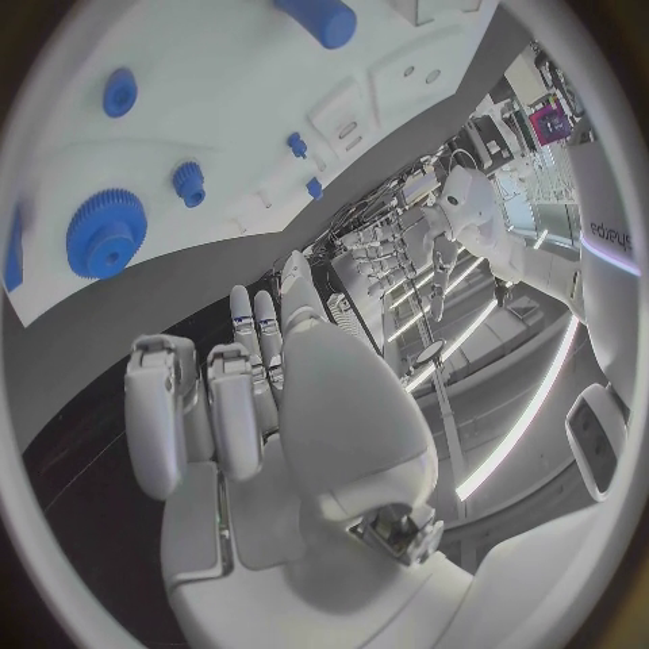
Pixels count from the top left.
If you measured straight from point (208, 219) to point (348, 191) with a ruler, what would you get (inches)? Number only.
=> 14.1
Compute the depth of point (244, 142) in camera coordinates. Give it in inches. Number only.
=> 4.3
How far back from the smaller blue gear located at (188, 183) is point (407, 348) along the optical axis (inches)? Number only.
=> 168.8
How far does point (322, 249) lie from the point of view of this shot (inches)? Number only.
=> 36.3
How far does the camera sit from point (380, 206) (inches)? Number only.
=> 24.3
